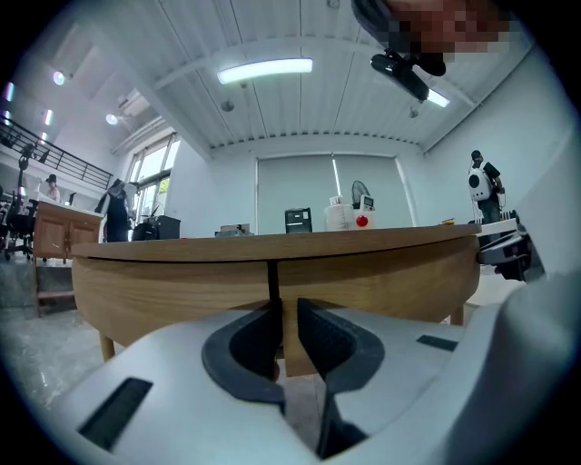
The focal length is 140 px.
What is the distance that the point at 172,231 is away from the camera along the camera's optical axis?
2.11m

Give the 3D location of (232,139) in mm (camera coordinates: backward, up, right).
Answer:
(-2662, 2135, -1315)

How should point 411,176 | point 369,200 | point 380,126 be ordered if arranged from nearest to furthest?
point 369,200
point 380,126
point 411,176

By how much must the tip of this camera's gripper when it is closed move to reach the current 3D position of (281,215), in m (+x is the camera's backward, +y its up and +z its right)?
(-2.701, 0.404, -0.185)

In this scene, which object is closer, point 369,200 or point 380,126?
point 369,200

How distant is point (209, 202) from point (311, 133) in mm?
2780

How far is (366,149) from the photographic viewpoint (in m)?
2.81

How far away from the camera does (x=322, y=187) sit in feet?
9.46

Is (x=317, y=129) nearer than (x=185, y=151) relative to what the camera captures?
Yes

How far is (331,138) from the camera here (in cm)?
279.7

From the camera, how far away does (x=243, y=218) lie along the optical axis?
2.67 metres

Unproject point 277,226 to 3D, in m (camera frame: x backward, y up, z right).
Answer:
(-2.780, 0.124, -0.267)

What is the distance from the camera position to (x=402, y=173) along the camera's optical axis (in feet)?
9.16

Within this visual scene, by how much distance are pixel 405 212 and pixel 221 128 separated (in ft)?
14.86

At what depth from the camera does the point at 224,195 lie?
274.9cm

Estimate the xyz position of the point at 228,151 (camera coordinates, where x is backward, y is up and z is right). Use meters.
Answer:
(-2.849, 1.950, -1.483)

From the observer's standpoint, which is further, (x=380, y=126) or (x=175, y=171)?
(x=175, y=171)

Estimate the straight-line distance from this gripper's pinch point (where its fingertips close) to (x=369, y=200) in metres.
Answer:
0.39

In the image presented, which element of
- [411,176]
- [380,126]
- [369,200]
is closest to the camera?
[369,200]

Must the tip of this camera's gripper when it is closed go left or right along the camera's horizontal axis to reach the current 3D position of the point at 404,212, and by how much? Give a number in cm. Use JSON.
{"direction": "right", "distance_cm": 270.6}

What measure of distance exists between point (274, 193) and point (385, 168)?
9.343 ft

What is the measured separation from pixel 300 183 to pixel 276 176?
55.6 cm

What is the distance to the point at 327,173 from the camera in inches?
115.30

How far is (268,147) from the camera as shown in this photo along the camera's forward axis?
9.328 feet

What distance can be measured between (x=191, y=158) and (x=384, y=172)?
498.2cm

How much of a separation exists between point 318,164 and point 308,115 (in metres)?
1.08
